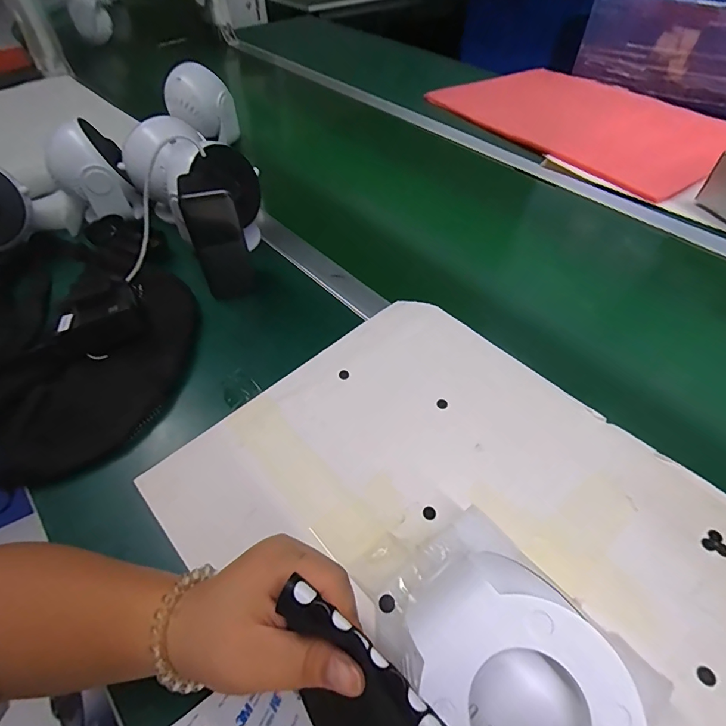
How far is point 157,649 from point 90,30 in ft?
4.614

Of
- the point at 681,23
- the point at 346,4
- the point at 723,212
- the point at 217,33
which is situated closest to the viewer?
the point at 723,212

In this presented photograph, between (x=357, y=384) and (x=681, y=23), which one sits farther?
(x=681, y=23)

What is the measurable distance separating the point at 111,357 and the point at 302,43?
4.241 ft

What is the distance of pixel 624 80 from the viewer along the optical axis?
957 mm

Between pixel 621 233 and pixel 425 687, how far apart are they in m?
1.222

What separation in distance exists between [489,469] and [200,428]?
265mm

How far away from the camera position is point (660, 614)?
29.5 centimetres

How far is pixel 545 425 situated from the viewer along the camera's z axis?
395 millimetres

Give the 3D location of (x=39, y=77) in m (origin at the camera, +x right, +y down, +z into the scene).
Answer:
(-0.741, -0.653, 0.966)

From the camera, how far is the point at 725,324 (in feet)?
3.174

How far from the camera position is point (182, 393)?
42.2cm

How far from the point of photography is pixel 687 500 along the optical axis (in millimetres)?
345

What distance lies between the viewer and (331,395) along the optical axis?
41.1 centimetres

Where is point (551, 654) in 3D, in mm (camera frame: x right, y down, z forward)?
(79, 121, 176)

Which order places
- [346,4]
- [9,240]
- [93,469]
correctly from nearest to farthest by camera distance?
[93,469] < [9,240] < [346,4]

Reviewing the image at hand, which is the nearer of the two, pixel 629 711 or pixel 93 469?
pixel 629 711

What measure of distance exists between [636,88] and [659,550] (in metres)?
1.060

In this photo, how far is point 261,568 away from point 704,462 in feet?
3.869

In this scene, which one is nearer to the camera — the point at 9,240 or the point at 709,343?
the point at 9,240

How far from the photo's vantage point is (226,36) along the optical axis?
45.27 inches

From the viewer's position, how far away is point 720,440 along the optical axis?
0.988 m

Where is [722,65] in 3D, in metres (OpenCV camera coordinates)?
(0.702, -0.581, 0.825)
